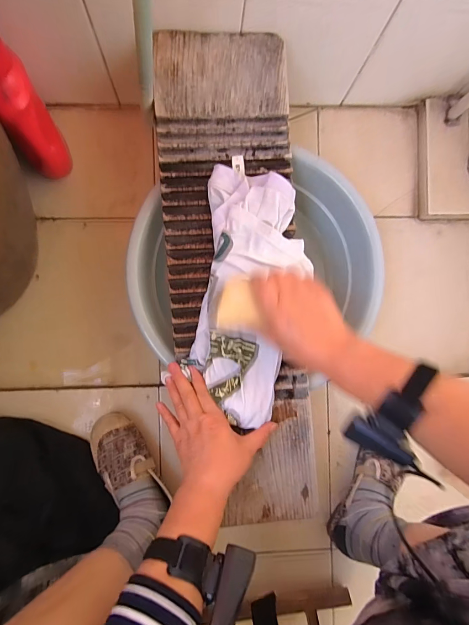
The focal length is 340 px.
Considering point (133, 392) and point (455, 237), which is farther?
point (455, 237)

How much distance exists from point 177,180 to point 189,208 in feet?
0.13

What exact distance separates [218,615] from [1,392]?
0.50 meters

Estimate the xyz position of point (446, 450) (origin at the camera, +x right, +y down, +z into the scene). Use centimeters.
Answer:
(18.2, 12.1, 29.1)

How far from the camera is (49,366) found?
1.913 ft

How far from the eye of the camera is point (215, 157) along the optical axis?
1.597 feet

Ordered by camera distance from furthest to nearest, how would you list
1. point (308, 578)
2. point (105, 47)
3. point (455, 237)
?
point (455, 237)
point (308, 578)
point (105, 47)

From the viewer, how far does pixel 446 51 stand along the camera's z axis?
0.59 meters

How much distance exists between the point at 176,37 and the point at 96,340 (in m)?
0.48

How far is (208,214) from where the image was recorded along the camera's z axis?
1.557 feet

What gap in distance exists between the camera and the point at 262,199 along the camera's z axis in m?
0.46

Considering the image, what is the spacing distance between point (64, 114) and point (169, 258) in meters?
0.39

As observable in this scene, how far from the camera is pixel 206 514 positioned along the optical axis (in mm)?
337

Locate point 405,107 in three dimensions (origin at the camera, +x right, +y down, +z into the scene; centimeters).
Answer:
(32.1, -38.3, 68.8)

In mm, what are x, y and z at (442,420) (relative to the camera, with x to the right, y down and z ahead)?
(175, 93, 286)

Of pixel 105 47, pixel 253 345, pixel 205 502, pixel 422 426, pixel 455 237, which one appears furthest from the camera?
pixel 455 237

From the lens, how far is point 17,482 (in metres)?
0.50

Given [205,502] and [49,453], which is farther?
[49,453]

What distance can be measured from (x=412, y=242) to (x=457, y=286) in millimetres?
123

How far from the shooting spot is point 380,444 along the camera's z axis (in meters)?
0.34

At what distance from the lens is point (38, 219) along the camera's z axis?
0.60 metres

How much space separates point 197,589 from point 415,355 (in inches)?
22.53

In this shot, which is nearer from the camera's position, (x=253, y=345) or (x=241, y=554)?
(x=241, y=554)
